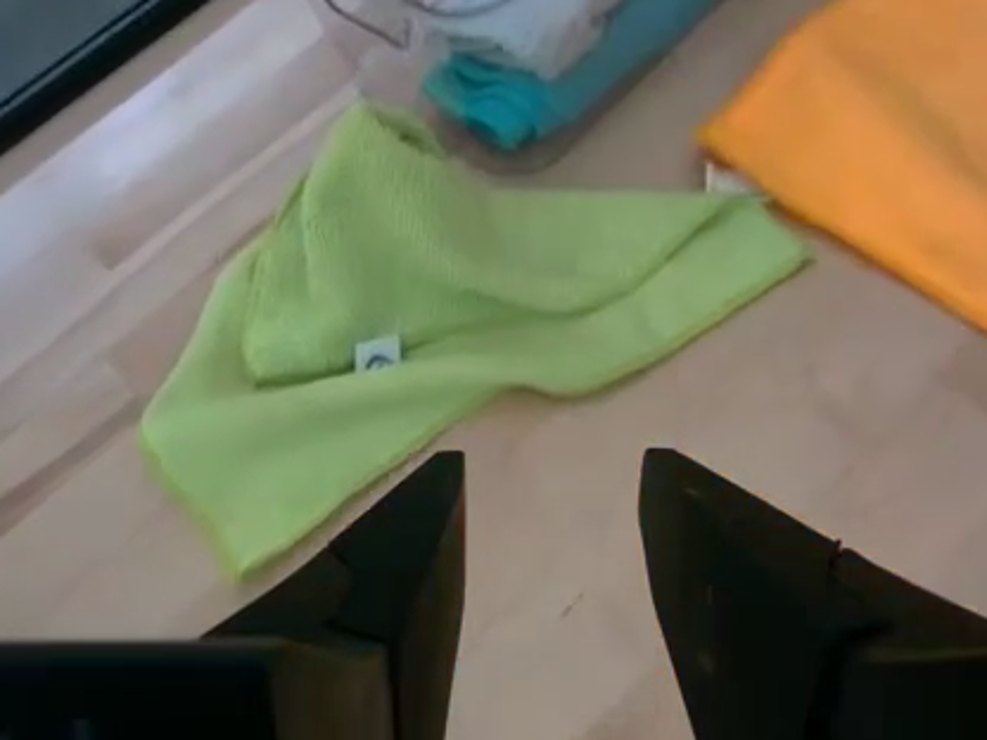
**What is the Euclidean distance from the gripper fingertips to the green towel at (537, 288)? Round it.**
23 centimetres.

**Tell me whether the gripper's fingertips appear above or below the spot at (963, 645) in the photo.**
Above.

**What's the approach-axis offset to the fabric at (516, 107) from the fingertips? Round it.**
28 centimetres.

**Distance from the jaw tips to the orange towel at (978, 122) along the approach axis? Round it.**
26 centimetres.

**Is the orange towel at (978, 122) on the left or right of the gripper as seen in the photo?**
Right.

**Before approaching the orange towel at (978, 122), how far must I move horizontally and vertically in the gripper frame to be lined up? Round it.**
21 centimetres right and 4 centimetres up.

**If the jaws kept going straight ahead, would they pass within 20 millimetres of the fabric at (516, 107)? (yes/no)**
No.

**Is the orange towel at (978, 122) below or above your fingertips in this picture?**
Above.

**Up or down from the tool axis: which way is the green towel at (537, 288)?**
Down.

